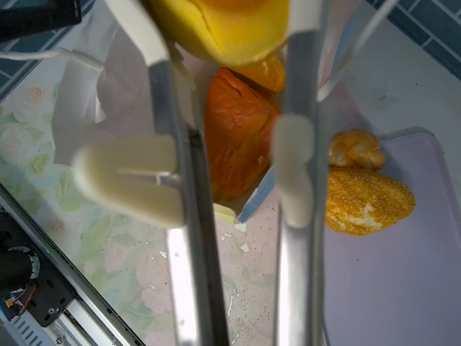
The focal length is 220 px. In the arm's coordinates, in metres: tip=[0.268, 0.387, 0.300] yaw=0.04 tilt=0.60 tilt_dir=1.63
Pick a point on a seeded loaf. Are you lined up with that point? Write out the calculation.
Seeded loaf: at (366, 202)
Going straight down, the gripper lands at: (245, 241)
Error right in the image ≈ 0.168 m
Error up in the image ≈ 0.056 m
Image right, in the arm's axes = (cos(yaw), sin(yaw)) = (cos(0.04), sin(0.04)) = (0.999, 0.040)
Image up, in the arm's axes = (-sin(yaw), cos(yaw)) = (-0.040, 0.999)
Move = error right · image right + error up · image up = 0.168 · (0.999, 0.040) + 0.056 · (-0.040, 0.999) = (0.166, 0.063) m
Goal = tip + move = (0.268, 0.387) + (0.166, 0.063) = (0.434, 0.450) m
Distance to move = √(0.166² + 0.063²) = 0.178 m
Lined up (within 0.02 m)? 0.178 ≥ 0.02, so no
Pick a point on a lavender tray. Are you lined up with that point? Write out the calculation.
Lavender tray: at (414, 285)
Going straight down, the gripper lands at: (245, 241)
Error right in the image ≈ 0.283 m
Error up in the image ≈ -0.069 m
Image right, in the arm's axes = (cos(yaw), sin(yaw)) = (cos(0.04), sin(0.04)) = (0.999, 0.040)
Image up, in the arm's axes = (-sin(yaw), cos(yaw)) = (-0.040, 0.999)
Move = error right · image right + error up · image up = 0.283 · (0.999, 0.040) + (-0.069) · (-0.040, 0.999) = (0.285, -0.058) m
Goal = tip + move = (0.268, 0.387) + (0.285, -0.058) = (0.553, 0.329) m
Distance to move = √(0.285² + (-0.058)²) = 0.291 m
Lined up (within 0.02 m)? 0.291 ≥ 0.02, so no
